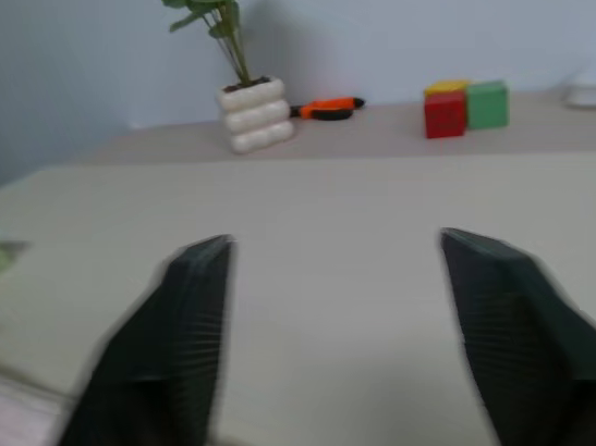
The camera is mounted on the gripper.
1. Now determine: the spot at column 109, row 104 or the spot at column 233, row 445, which is farther from the camera?
I'd go with the spot at column 109, row 104.
2. Which one is more in the foreground, the spot at column 551, row 319 or the spot at column 264, row 153?
The spot at column 551, row 319 is nearer.
3. What's the z-distance of the spot at column 238, row 59 from the camera? In centimetres, please.
It's about 57 cm away.
